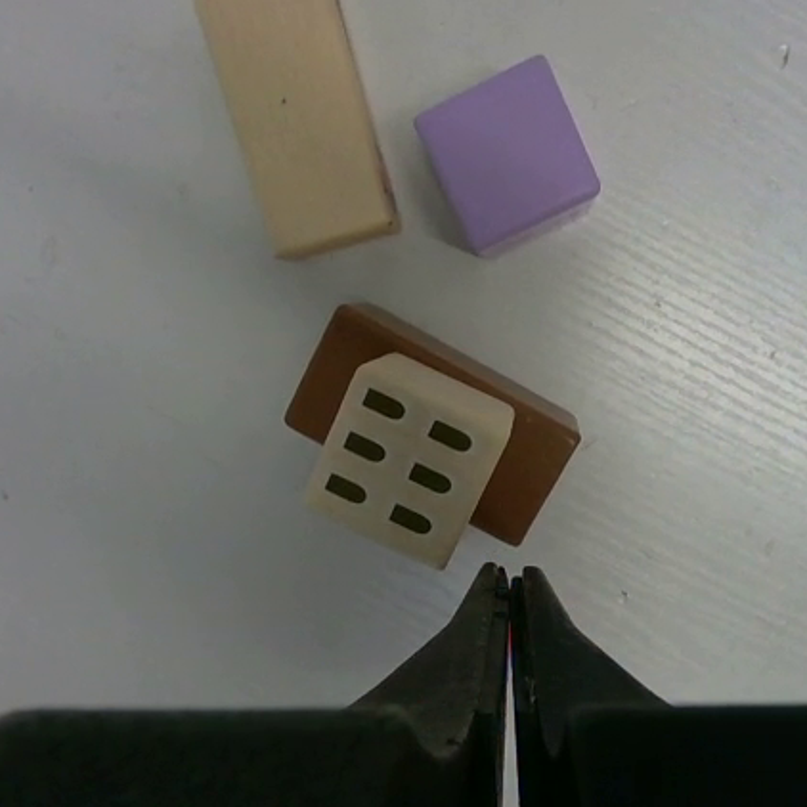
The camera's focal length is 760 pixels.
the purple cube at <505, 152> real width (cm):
3.0
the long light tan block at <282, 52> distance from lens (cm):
16.3
